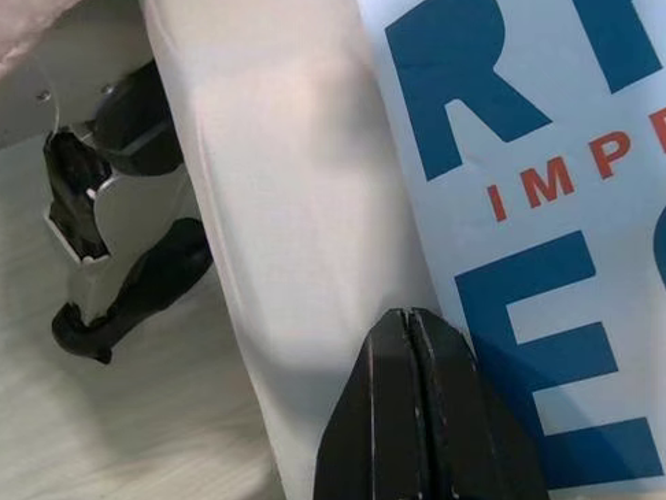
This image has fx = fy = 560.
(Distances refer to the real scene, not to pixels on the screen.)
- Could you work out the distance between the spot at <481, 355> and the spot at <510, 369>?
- 0.2in.
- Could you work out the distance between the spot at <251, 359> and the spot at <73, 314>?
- 19.4in.
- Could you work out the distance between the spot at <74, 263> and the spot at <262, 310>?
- 16.9in.
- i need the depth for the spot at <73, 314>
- 21.9in.
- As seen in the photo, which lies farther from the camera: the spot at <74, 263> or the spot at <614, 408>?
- The spot at <74, 263>.
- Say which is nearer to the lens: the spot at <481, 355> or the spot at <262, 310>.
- The spot at <481, 355>.
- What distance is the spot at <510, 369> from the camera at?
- 3.5in.
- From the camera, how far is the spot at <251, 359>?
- 5.0in.
